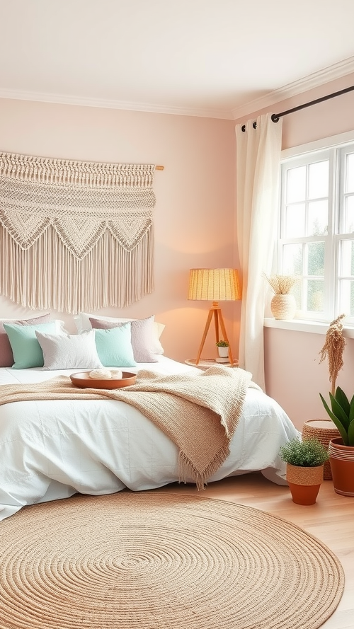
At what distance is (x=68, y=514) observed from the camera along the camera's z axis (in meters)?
3.24

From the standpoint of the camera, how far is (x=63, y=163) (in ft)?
17.1

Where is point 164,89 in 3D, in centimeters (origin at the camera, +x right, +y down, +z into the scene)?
(-9, -166, 499)

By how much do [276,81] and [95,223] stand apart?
1.73 metres

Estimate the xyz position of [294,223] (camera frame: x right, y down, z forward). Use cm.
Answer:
(89, -69, 513)

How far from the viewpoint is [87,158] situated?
5.31 meters

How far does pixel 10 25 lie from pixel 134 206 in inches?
76.3

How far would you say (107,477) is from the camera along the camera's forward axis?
11.5 feet

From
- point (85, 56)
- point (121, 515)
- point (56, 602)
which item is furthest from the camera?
point (85, 56)

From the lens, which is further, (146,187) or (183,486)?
(146,187)

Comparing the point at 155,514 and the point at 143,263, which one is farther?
the point at 143,263

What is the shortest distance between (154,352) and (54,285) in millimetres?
970

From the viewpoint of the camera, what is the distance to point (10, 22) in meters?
3.73

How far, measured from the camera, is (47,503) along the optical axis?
134 inches

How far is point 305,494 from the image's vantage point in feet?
11.3

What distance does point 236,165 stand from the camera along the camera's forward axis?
5747mm

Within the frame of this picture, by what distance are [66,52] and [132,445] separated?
245 cm

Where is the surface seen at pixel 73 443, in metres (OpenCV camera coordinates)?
(-0.52, 0.65, 3.37)

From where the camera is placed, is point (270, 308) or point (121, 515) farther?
point (270, 308)

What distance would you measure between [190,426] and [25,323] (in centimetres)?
168

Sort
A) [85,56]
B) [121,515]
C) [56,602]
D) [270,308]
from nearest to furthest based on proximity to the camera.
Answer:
[56,602]
[121,515]
[85,56]
[270,308]

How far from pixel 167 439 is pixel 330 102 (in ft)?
8.39

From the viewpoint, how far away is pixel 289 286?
4.97 meters
